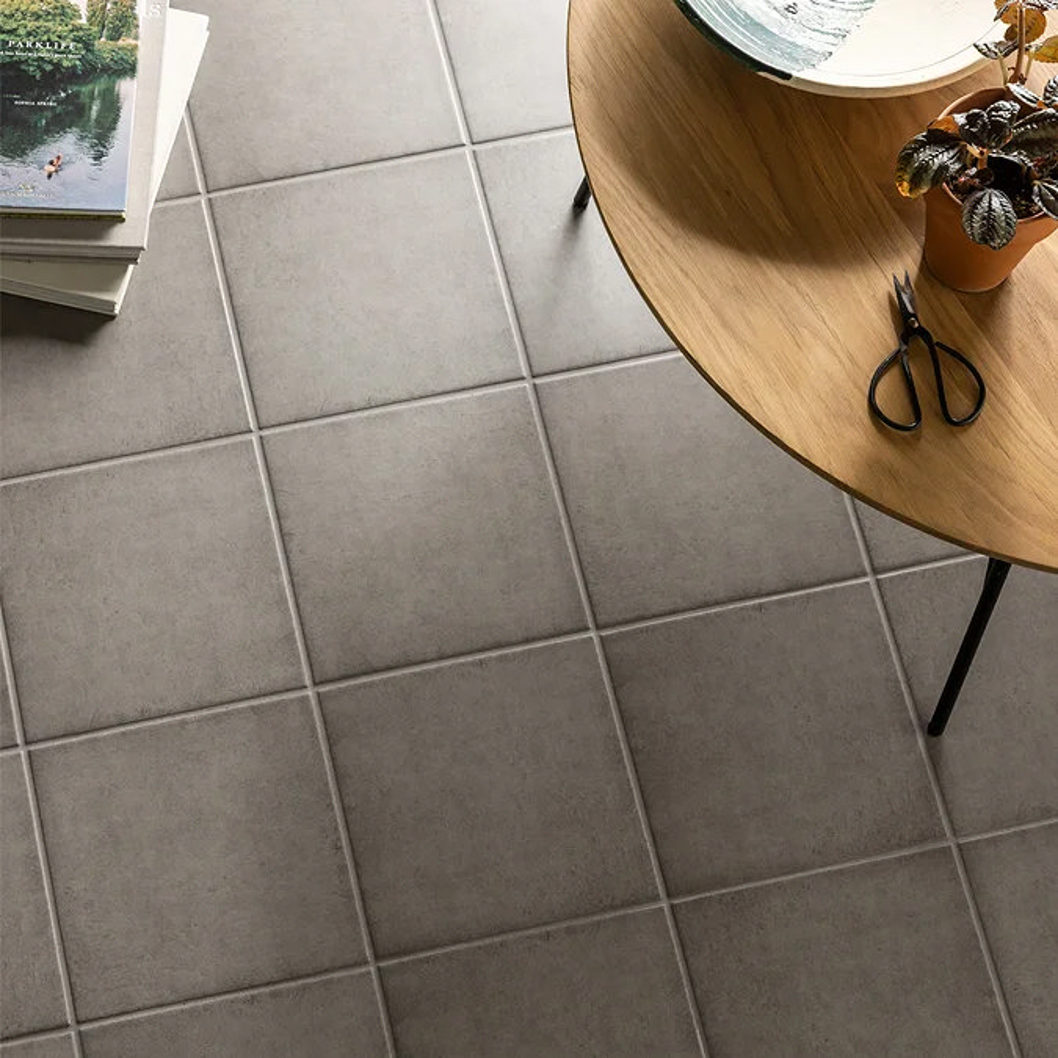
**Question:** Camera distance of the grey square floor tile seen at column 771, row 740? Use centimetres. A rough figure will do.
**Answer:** I'd estimate 222 cm.

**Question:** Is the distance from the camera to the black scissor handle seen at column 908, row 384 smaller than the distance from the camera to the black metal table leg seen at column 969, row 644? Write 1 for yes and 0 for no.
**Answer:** 1

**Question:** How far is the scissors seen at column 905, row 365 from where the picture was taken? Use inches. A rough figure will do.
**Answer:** The depth is 69 in.

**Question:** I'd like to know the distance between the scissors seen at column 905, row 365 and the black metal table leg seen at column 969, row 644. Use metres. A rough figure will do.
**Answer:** Close to 0.44 m.

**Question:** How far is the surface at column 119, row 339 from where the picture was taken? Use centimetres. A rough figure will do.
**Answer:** Looks like 232 cm.

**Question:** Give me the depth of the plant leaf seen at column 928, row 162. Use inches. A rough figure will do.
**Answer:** Close to 66 in.

